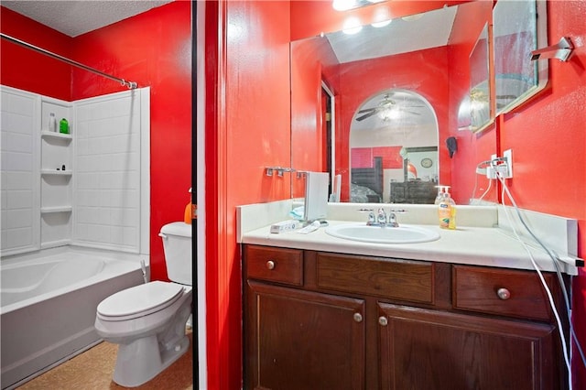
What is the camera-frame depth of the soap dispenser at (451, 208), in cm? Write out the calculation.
Opposite edges: (450, 192), (452, 229)
True size across the line of sight ≈ 19.0 cm
Size in pixels = √((452 - 450)² + (229 - 192)²) = 37 px
Focal length ≈ 260 px
Depth = focal length × true size / size in pixels = 260 × 19.0 / 37 = 133.5 cm
